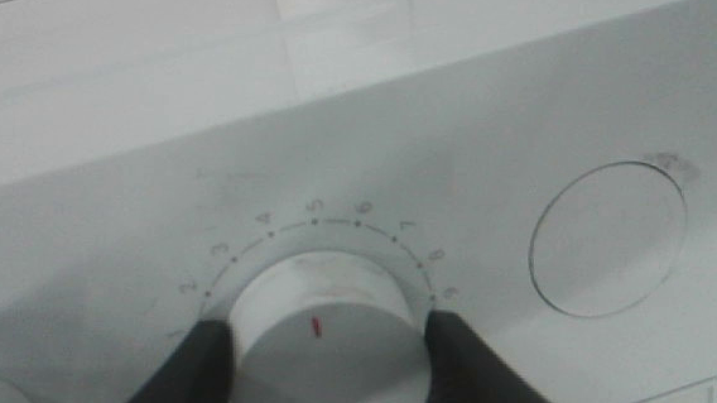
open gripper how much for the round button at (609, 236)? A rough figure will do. ~3 centimetres
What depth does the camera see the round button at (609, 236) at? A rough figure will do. ~12 centimetres
